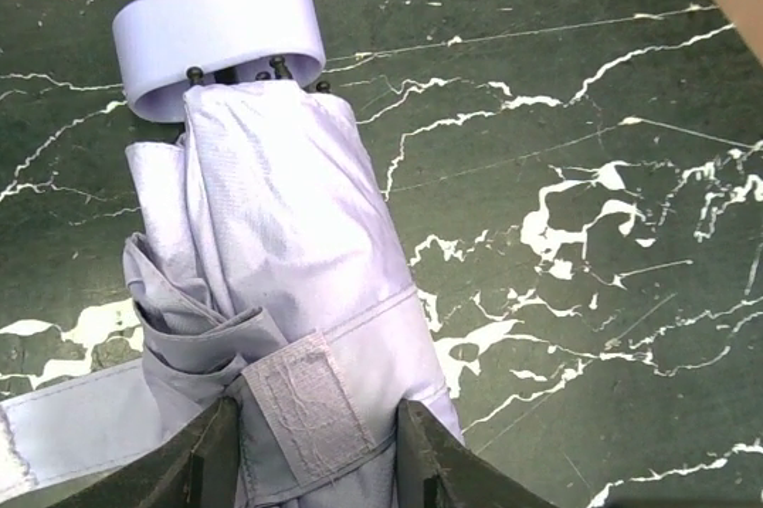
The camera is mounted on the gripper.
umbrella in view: True.
